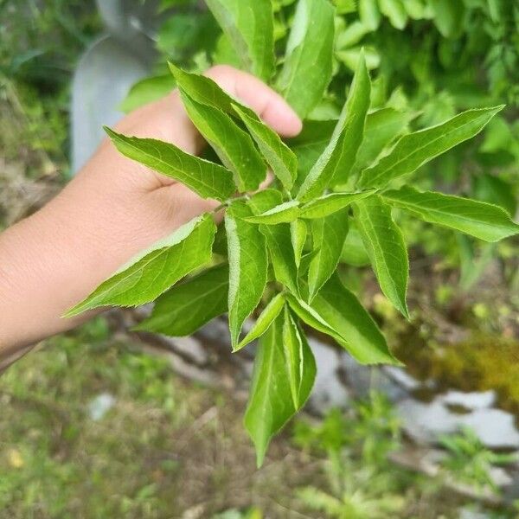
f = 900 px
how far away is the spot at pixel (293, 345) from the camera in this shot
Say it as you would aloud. four hundred eighty-two millimetres
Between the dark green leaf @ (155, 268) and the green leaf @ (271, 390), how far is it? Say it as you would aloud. one hundred seven millimetres
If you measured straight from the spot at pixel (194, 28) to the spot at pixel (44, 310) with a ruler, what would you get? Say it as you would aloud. two hundred seventy-seven millimetres
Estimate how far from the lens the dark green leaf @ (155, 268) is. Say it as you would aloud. four hundred forty-five millimetres
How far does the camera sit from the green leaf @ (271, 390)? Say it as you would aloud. five hundred four millimetres
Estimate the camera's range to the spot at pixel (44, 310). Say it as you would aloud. six hundred seventeen millimetres
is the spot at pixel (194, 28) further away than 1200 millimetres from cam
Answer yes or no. no
